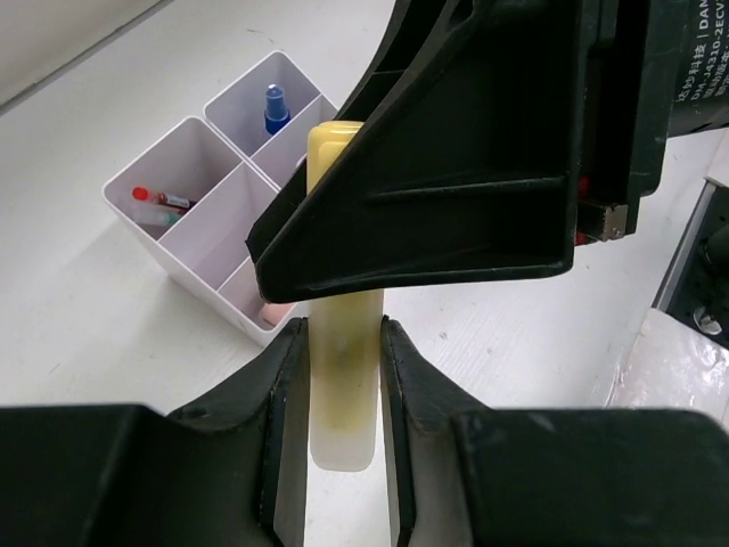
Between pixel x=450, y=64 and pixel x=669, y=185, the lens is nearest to pixel x=450, y=64.
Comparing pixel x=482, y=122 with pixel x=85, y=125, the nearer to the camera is pixel x=482, y=122.
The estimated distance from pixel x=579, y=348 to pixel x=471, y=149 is 38.0 cm.
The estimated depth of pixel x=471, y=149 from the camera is 11.1 cm.
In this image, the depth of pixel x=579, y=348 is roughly 43.1 cm.
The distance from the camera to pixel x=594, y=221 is 11.4 cm.
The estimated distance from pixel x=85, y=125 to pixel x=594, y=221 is 55.7 cm.
